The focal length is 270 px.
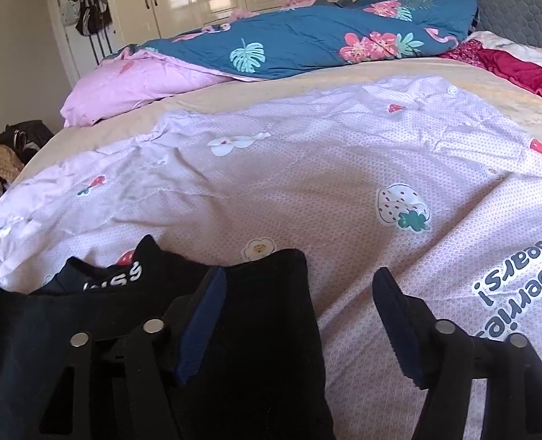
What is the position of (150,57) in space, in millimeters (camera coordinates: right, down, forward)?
(-485, -611, 841)

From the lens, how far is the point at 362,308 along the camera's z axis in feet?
0.60

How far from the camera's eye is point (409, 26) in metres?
0.64

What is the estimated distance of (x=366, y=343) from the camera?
16.6 cm

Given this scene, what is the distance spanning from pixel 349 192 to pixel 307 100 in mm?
280

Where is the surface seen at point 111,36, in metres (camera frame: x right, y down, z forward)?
(-1.860, -1.970, 2.131)

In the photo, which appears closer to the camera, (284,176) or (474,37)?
(284,176)

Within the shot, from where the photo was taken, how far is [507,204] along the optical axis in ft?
0.65

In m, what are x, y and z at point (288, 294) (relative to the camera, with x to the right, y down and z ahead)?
(0.012, 0.054, 0.192)

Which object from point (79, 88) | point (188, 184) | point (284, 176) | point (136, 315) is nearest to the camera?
point (136, 315)

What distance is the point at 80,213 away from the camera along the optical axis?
1.206 feet

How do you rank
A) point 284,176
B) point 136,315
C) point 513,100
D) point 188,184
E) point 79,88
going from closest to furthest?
point 136,315, point 284,176, point 188,184, point 513,100, point 79,88

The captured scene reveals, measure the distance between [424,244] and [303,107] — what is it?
336 millimetres

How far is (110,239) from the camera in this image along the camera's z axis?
1.005 ft

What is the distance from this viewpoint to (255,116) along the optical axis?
0.45 m

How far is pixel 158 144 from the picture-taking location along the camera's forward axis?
0.48 meters

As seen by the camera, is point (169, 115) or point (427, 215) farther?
point (169, 115)

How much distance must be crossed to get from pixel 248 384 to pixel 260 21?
906 mm

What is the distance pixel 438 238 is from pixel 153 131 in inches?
22.03

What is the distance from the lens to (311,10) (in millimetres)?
642

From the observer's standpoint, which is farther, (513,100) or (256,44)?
(256,44)

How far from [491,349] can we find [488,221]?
19.5 centimetres

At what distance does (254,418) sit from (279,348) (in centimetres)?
5.2
